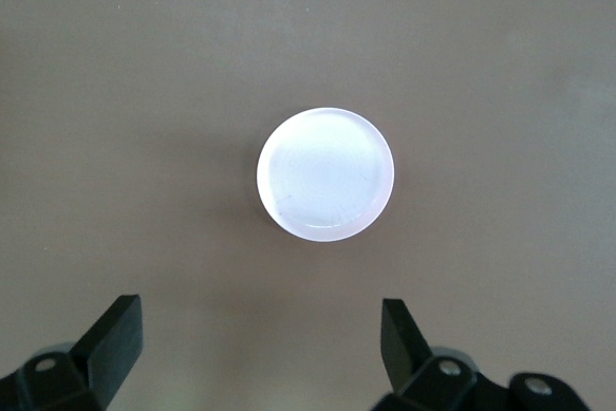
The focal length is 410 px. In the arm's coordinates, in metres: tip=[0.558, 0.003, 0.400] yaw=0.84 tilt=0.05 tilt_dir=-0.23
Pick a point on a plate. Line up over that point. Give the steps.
Plate: pixel (325, 170)
Going straight down, the gripper lands at: (273, 155)
Gap right in the image ≈ 0.072 m
Gap up in the image ≈ -0.022 m
Image right, in the arm's axes = (cos(yaw), sin(yaw)) = (cos(0.84), sin(0.84)) = (0.667, 0.745)
Image up, in the arm's axes = (-sin(yaw), cos(yaw)) = (-0.745, 0.667)
Move = gap right * image right + gap up * image up = 0.072 * (0.667, 0.745) + (-0.022) * (-0.745, 0.667) = (0.064, 0.039) m
New position = tip + move = (0.558, 0.003) + (0.064, 0.039) = (0.622, 0.042) m
Distance to move = sqrt(0.064^2 + 0.039^2) = 0.075 m
Already lined up (within 0.02 m)? 0.075 >= 0.02, so no
